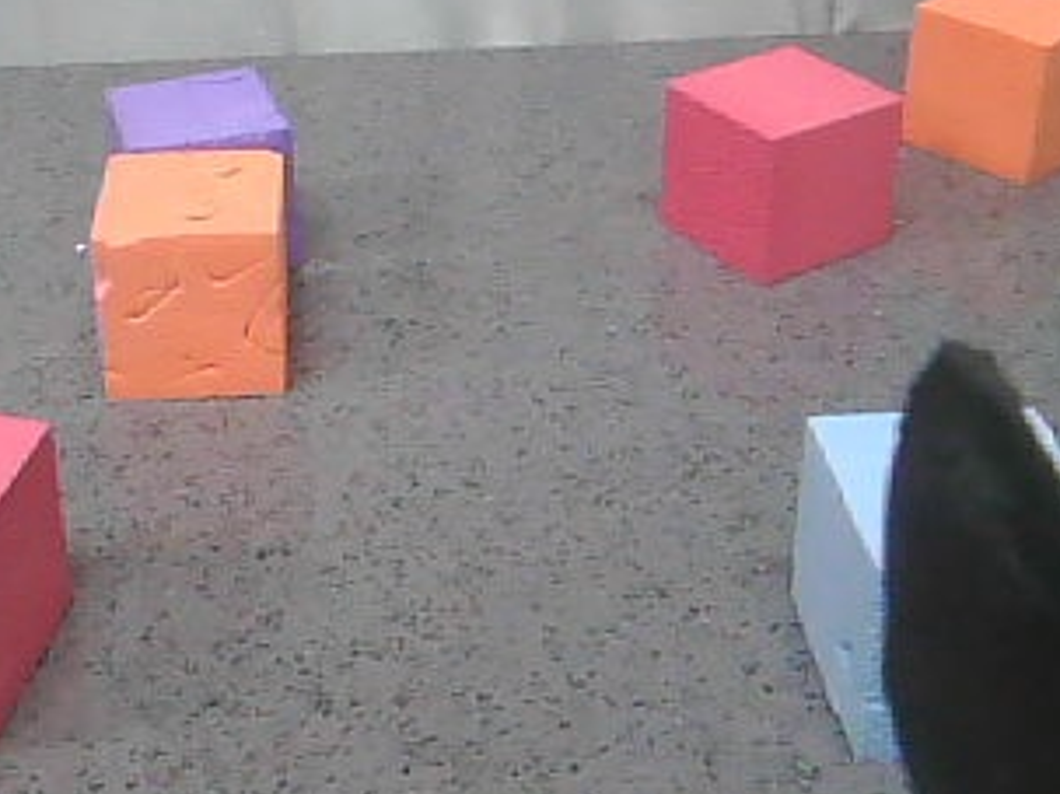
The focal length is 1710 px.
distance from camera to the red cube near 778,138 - 59.5 cm.
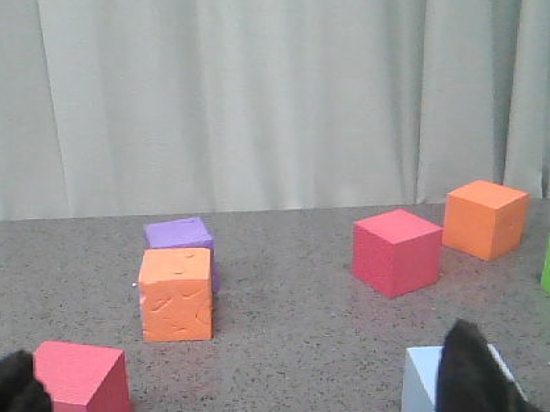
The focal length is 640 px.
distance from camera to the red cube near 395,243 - 59.6 cm.
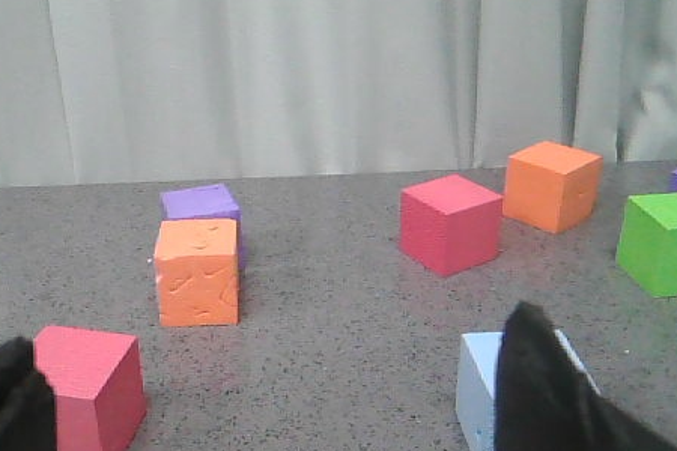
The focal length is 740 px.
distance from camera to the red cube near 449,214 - 59.5 cm.
